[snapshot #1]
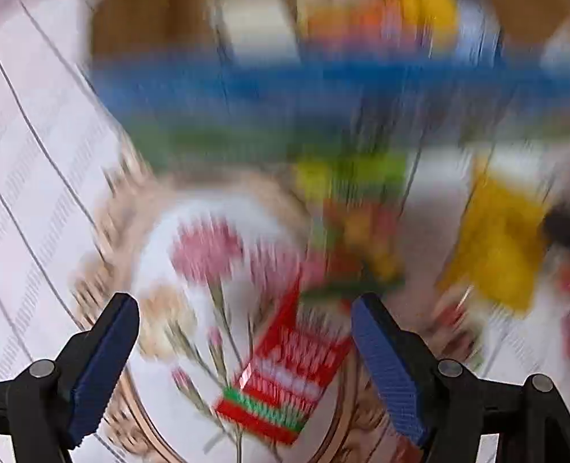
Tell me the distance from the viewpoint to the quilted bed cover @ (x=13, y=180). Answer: Approx. 213 millimeters
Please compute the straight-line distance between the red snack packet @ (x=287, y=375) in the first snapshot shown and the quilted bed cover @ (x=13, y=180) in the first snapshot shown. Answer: Approx. 250 millimeters
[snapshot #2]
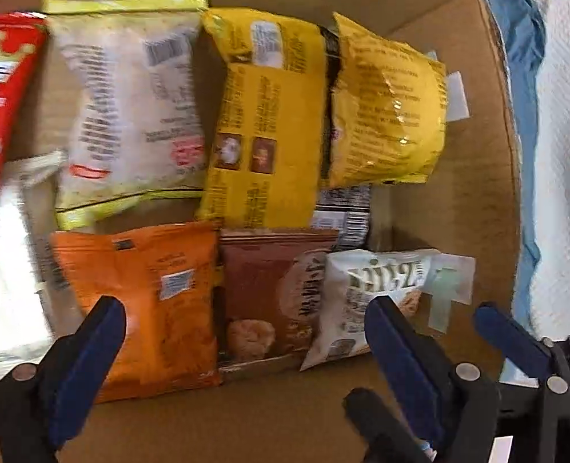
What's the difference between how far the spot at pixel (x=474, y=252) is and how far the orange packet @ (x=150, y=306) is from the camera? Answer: Approx. 45 millimeters
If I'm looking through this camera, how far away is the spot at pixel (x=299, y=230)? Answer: Approx. 189 millimeters
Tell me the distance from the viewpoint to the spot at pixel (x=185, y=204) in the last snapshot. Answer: Approx. 177 millimeters
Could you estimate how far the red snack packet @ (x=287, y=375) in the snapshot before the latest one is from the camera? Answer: Approx. 207 millimeters
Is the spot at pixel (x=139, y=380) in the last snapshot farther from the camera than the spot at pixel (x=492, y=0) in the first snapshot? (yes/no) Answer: No
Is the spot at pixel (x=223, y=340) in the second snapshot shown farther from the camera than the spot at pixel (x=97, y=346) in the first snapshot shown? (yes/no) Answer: Yes
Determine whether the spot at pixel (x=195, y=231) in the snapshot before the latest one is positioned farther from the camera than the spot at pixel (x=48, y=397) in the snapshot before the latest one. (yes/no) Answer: Yes
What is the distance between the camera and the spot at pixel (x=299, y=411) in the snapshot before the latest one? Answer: Approx. 205 millimeters
